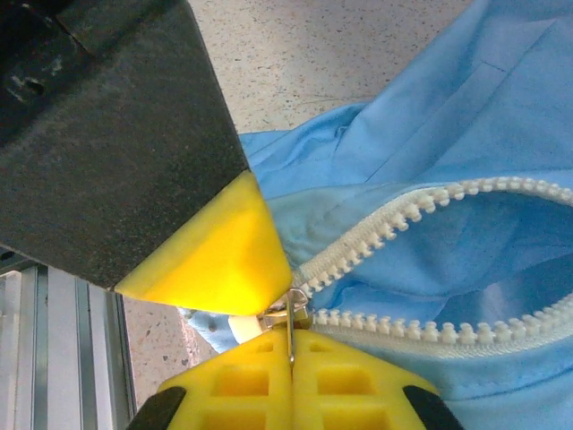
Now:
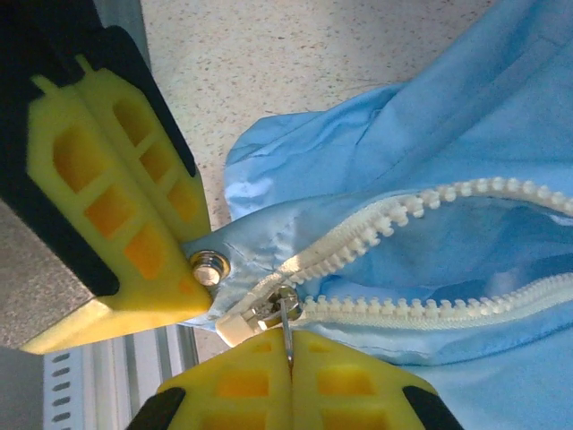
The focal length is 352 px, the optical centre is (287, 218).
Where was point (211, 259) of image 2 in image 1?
moved
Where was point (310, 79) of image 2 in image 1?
[267, 94]
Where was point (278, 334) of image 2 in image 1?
moved
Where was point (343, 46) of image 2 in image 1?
[298, 67]
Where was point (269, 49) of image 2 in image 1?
[225, 69]
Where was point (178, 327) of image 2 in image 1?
[110, 354]
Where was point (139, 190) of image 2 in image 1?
moved
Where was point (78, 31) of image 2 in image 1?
moved
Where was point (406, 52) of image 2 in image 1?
[358, 73]
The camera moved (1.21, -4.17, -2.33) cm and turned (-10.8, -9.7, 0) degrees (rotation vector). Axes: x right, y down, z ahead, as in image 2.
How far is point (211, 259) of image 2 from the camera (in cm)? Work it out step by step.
Match in image 1: it moved, so can't triangulate
Estimated depth ~ 9.1 cm
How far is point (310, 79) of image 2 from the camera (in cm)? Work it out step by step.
Match in image 1: (267, 94)
Lens distortion: small
Without the rotation = (267, 94) rotated by (10.8, 9.7, 0) degrees = (328, 12)
Parallax in y = 12 - 79 = -67 px
Pixels from centre = 12 - 218 = -206 px
Depth = (focal length * move down - pixels from centre * move ahead) / parallax = (352 * (-4.17) - (-206) * (-2.33)) / (-67) = (-1467.84 - 479.98) / (-67) = -1947.82 / (-67) = 29.1 cm
